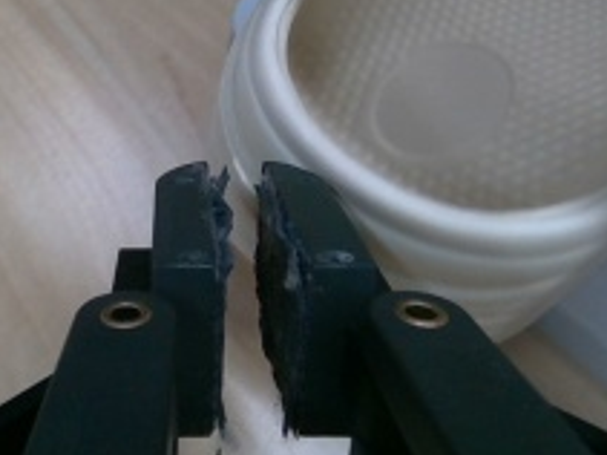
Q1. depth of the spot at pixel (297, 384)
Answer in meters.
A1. Around 0.080 m.

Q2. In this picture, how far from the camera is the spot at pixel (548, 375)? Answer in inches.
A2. Around 6.3 in.

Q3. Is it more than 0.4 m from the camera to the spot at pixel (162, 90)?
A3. No.

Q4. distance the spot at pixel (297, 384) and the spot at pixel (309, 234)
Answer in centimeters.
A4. Around 1.9 cm.

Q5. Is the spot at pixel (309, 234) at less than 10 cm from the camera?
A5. Yes.

